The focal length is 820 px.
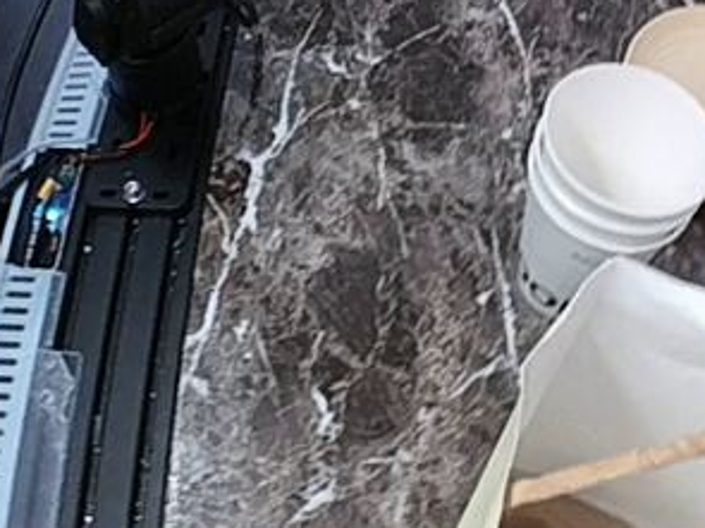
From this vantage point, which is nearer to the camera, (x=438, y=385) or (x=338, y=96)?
(x=438, y=385)

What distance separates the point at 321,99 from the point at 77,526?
1.039 ft

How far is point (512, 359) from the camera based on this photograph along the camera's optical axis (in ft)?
1.51

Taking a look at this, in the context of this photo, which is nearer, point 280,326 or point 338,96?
point 280,326

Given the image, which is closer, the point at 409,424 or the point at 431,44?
the point at 409,424

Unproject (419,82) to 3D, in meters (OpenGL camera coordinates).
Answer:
(0.046, 0.126, -0.560)

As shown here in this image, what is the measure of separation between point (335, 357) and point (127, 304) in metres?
0.13

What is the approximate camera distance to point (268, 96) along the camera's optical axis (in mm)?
552

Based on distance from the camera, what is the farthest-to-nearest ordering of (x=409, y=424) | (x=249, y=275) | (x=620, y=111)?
(x=249, y=275)
(x=409, y=424)
(x=620, y=111)

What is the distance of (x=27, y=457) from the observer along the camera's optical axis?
0.43m

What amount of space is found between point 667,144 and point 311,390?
0.757 ft

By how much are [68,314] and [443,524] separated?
0.827 feet

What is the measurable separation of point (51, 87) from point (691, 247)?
0.46 metres

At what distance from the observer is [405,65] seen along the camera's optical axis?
567mm

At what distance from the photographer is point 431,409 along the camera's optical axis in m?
0.45

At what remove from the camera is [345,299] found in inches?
18.89

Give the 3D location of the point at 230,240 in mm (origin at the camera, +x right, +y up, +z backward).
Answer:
(-75, 15, -498)

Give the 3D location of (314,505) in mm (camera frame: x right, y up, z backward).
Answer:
(-21, -128, -422)

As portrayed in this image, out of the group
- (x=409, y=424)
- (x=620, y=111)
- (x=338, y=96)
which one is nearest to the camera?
(x=620, y=111)

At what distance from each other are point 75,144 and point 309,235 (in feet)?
0.58

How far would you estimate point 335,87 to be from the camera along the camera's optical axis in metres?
0.56

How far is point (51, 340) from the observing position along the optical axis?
461mm

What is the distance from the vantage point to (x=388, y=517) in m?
0.42
